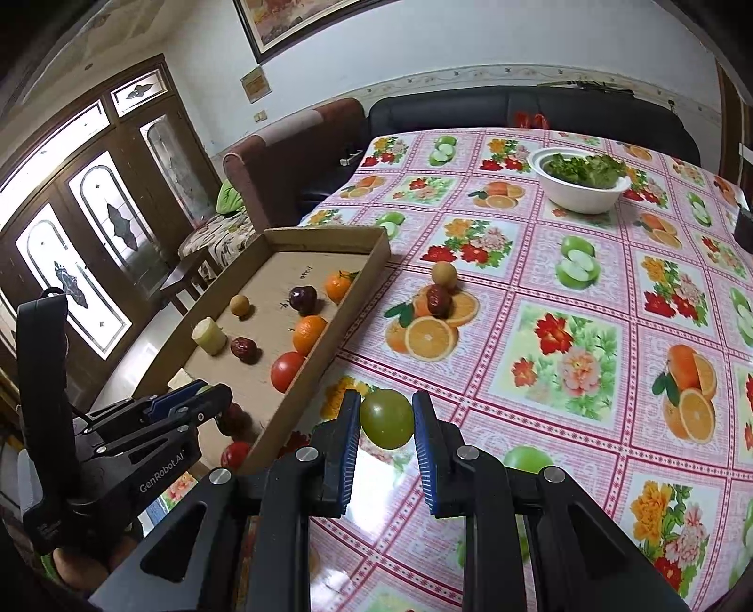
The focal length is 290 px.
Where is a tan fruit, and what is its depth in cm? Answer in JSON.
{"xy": [444, 274], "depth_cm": 25.9}
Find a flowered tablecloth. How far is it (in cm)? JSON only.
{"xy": [565, 301], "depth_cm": 22.3}
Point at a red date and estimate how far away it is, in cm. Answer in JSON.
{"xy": [439, 300], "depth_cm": 24.6}
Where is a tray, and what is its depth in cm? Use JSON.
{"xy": [330, 233], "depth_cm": 34.6}
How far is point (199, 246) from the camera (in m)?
1.889
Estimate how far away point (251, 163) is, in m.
1.073
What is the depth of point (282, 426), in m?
0.192
